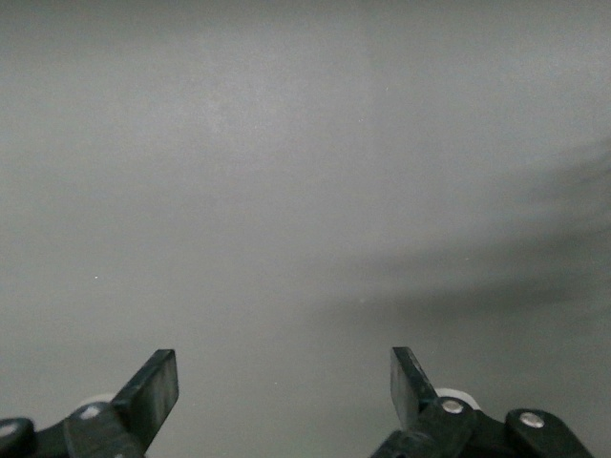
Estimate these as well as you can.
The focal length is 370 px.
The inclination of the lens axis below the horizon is 80 degrees.
